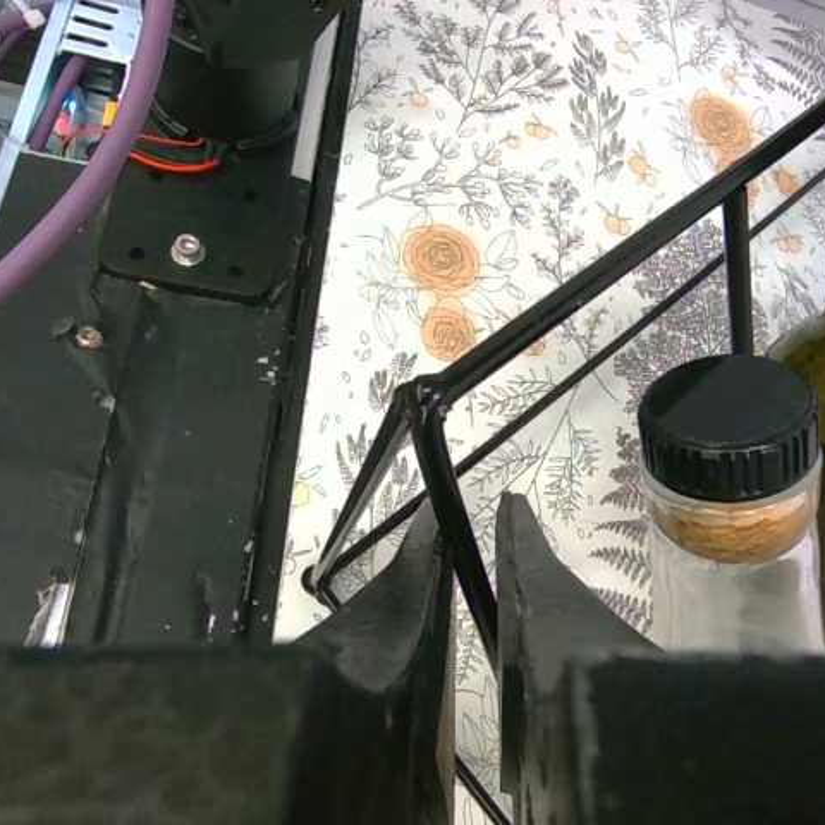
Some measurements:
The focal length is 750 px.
Question: Horizontal direction for moving the black cap at (729,408) to the rack at (430,394)? (left/right)
a. right
b. left
Answer: b

Question: With an aperture of 0.05 meters, is the gripper wide enough for the black cap at (729,408)?
a. Yes
b. No
Answer: a

